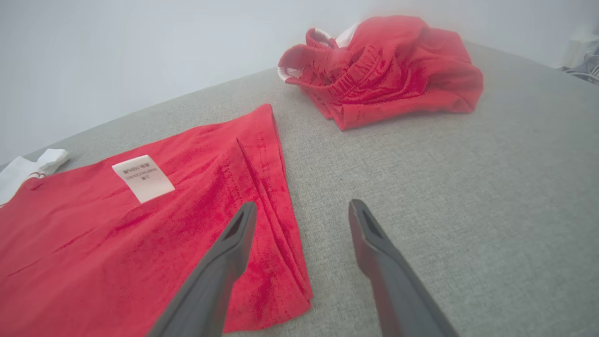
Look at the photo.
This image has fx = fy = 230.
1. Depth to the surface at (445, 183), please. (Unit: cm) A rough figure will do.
approximately 16 cm
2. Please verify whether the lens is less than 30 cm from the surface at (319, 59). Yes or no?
yes
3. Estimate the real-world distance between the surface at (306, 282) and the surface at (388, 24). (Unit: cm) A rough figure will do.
approximately 27 cm
